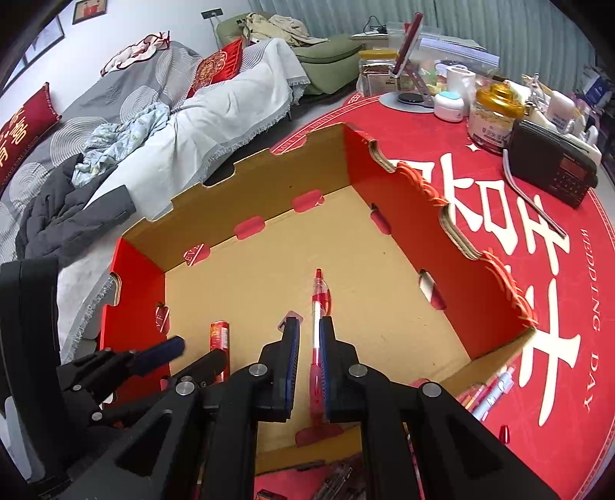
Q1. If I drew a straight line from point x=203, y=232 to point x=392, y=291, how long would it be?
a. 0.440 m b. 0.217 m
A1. b. 0.217 m

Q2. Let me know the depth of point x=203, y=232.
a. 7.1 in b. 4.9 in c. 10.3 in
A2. c. 10.3 in

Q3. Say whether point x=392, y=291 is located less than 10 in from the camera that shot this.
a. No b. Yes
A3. b. Yes

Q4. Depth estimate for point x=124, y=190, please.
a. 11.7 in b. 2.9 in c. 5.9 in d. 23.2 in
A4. d. 23.2 in

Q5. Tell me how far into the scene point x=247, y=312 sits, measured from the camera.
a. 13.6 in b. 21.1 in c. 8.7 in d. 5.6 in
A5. c. 8.7 in

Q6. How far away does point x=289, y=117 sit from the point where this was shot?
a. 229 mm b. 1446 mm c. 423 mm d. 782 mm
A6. b. 1446 mm

